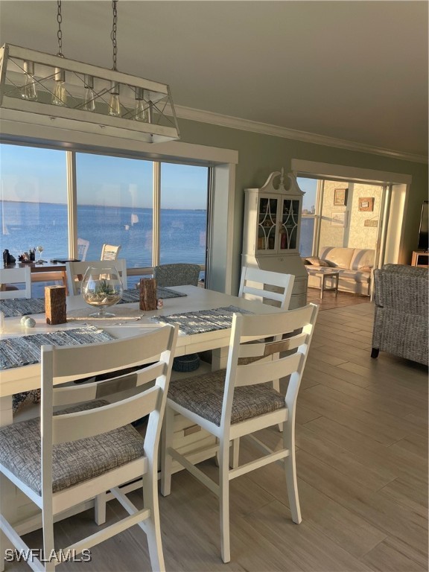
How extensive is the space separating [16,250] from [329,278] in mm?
5523

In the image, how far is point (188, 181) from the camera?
16.5 ft

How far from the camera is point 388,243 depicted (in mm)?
7332

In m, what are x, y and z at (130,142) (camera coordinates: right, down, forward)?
(-0.79, -1.36, 3.98)

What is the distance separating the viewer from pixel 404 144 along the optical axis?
20.0 ft

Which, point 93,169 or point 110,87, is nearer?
point 110,87

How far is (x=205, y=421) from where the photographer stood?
176 cm

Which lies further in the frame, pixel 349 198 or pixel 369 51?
pixel 349 198

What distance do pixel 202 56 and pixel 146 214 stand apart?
2416mm

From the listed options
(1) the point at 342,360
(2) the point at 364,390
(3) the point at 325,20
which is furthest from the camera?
(1) the point at 342,360

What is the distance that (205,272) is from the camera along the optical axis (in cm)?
529

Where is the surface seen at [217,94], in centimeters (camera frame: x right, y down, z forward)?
(2, -170, 373)

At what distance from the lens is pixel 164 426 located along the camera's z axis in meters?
2.05

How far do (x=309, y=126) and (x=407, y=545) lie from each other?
4.42 m

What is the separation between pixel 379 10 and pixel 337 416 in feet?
7.92

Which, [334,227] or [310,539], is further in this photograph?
[334,227]

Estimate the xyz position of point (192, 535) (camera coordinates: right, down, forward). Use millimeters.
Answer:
(-93, 1059, 1785)

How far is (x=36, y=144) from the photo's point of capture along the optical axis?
3.84 m

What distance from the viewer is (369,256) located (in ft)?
25.9

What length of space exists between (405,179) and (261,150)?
330 centimetres

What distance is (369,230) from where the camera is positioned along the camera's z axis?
8.67 m

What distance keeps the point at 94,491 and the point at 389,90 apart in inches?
144

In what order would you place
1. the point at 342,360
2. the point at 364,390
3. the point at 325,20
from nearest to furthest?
the point at 325,20
the point at 364,390
the point at 342,360
